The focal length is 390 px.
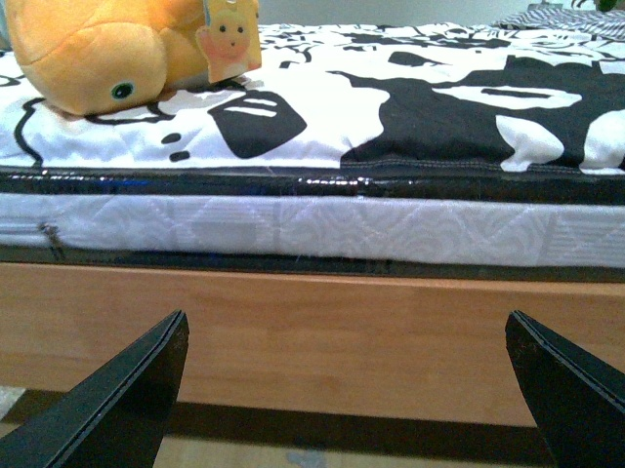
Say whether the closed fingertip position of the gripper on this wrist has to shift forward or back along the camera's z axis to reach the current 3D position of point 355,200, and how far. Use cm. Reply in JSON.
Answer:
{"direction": "forward", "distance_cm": 16.7}

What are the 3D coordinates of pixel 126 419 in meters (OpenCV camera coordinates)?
(-0.035, 0.034, 0.072)

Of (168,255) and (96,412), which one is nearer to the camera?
(96,412)

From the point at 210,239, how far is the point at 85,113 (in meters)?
0.14

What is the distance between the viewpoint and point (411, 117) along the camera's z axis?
293mm

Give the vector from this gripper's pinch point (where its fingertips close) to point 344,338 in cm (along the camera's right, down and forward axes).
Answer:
(1.9, 6.1, 22.3)

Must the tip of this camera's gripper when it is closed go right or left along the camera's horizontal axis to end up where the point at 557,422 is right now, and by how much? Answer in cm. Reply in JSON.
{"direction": "right", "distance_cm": 4.4}

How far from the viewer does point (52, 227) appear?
29.7cm

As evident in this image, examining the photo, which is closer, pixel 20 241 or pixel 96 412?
pixel 96 412

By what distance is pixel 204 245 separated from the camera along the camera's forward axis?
0.971 ft

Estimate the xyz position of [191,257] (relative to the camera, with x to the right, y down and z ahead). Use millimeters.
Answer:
(-95, 15, 305)

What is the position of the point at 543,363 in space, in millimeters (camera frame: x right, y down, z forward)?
(50, 27, 84)

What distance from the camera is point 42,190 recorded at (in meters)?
0.28

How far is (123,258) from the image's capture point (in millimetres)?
309

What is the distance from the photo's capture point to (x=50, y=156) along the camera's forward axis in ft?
0.95

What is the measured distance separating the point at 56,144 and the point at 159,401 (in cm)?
27.7

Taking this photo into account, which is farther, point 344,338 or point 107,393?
point 344,338

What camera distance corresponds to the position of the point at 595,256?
27.6 cm

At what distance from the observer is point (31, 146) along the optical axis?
288mm

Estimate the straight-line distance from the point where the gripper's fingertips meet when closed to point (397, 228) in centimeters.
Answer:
18.7

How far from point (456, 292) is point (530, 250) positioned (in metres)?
0.06

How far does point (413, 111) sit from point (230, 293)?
0.20 m

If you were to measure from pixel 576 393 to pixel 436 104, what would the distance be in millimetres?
279

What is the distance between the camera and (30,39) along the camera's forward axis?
0.27m

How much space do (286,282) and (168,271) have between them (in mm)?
93
